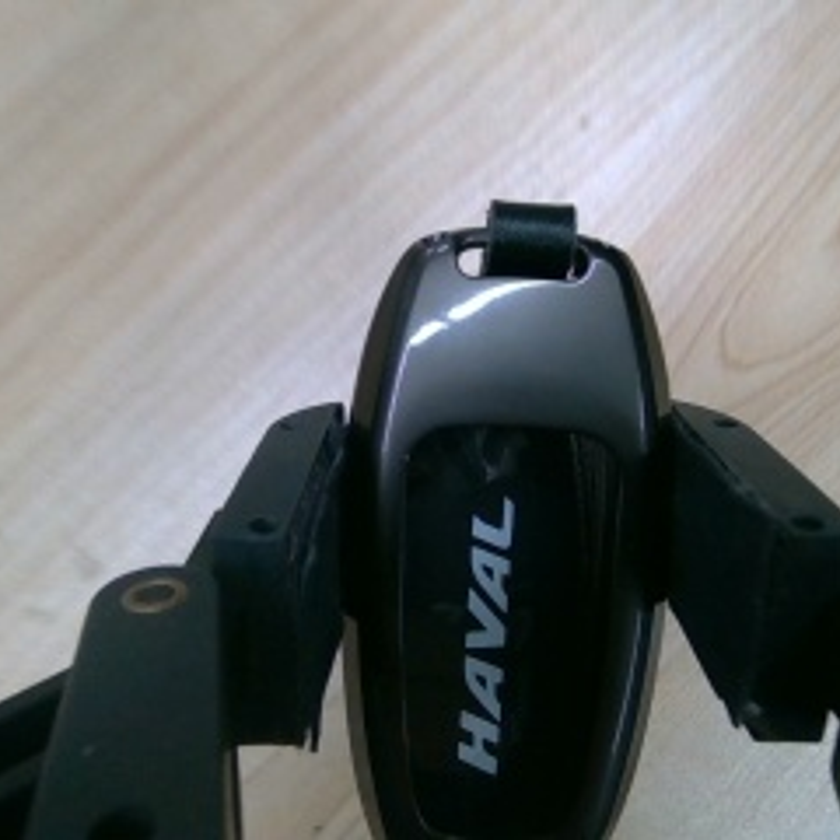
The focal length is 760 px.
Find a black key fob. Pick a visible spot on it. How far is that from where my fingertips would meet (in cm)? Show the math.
Where the fingertips would meet: at (488, 470), depth: about 11.4 cm
Black key fob: at (502, 603), depth: about 9.4 cm
Forward = object depth - fingertip depth = 9.4 - 11.4 = -2.0 cm
Right of the fingertips: about 0.0 cm
Down from the fingertips: about 1.5 cm
Distance = sqrt(forward^2 + right^2 + down^2) = sqrt((-2.0)^2 + 0.0^2 + 1.5^2) = 2.5 cm
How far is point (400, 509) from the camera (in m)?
0.094
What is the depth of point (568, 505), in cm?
9.3
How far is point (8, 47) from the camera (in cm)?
19.5
